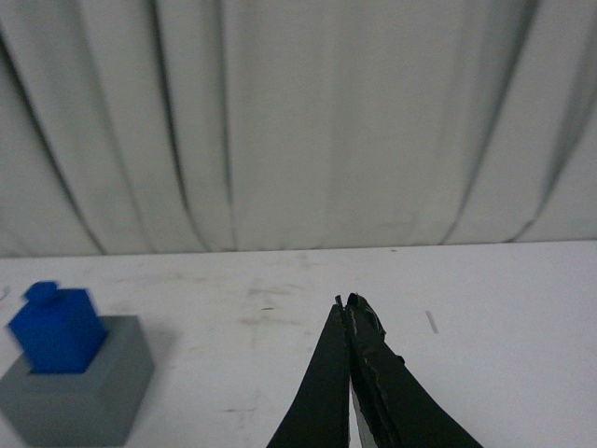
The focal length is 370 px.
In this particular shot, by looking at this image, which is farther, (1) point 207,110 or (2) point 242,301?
(2) point 242,301

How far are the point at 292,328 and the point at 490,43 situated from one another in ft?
1.341

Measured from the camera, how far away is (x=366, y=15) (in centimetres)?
39.6

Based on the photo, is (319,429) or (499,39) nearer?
(319,429)

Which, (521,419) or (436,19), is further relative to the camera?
(436,19)

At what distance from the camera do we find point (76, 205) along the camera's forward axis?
535 mm

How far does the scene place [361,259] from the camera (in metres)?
0.576

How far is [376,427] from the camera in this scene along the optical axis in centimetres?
7.1

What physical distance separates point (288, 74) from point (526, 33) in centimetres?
27.8

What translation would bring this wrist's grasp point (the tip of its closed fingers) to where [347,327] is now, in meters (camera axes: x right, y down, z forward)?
(0.003, 0.001, -0.014)

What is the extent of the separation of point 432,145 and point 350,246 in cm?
19.9

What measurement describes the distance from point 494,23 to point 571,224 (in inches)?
13.84

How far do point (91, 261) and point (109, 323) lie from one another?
0.873ft

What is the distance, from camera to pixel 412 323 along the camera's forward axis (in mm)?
465

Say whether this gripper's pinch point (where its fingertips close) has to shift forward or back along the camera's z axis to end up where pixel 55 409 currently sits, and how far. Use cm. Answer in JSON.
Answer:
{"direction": "forward", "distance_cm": 20.7}

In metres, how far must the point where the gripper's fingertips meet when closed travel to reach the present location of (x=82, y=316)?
0.291

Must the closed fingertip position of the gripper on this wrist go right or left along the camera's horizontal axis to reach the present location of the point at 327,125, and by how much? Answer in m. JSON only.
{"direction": "right", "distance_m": 0.028}

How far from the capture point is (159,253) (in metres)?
0.598

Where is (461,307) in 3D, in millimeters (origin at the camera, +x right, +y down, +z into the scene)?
(214, 104, 487)

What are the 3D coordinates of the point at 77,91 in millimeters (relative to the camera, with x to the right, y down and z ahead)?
(-259, -161, 431)

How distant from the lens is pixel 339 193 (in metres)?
0.527

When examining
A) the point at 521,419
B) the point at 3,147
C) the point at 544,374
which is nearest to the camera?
the point at 521,419

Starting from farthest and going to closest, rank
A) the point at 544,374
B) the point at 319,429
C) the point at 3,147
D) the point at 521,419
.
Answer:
the point at 3,147 > the point at 544,374 > the point at 521,419 > the point at 319,429

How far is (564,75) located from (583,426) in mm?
383

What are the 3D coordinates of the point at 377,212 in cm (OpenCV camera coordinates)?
(11.6, -2.4, 55.1)

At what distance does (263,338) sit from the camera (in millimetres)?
448

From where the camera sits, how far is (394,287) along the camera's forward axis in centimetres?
52.1
